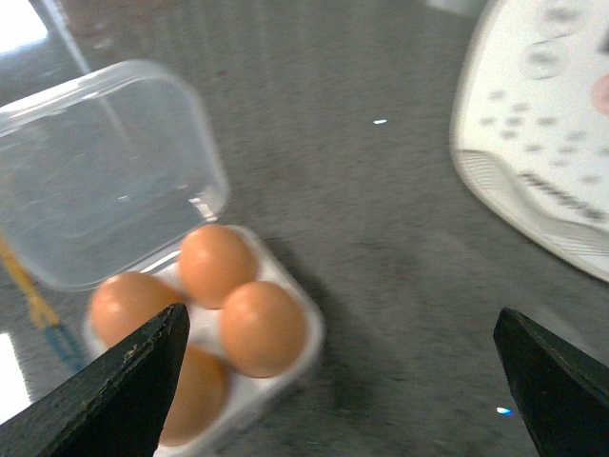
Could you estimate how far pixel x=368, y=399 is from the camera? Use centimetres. I'd say 19.6 centimetres.
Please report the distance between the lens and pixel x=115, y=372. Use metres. Maybe 0.073 metres.
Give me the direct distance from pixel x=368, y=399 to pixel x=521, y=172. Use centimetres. Roughly 15.1 centimetres.
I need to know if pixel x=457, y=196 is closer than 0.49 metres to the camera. Yes.
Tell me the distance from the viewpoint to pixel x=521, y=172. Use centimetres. Its depth is about 21.3 centimetres.
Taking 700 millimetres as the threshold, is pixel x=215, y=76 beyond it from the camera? No.
